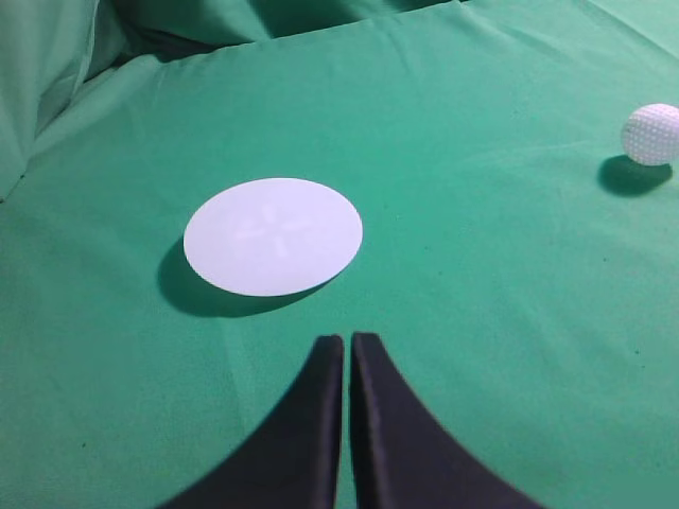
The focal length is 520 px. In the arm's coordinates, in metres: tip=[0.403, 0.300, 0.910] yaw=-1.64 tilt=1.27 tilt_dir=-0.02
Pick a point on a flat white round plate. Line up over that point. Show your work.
Flat white round plate: pixel (272, 235)
Going straight down, the gripper lands: below the image
Gap right in the image: about -0.065 m
Gap up in the image: about 0.196 m
Image right, in the arm's axes = (cos(yaw), sin(yaw)) = (cos(-1.64), sin(-1.64)) = (-0.069, -0.998)
Image up, in the arm's axes = (-sin(yaw), cos(yaw)) = (0.998, -0.069)
Move = gap right * image right + gap up * image up = -0.065 * (-0.069, -0.998) + 0.196 * (0.998, -0.069) = (0.200, 0.051) m
New position = tip + move = (0.403, 0.300) + (0.200, 0.051) = (0.603, 0.351) m
Distance to move = sqrt(0.200^2 + 0.051^2) = 0.206 m
Lined up before the move (within 0.02 m)? 0.206 >= 0.02, so no
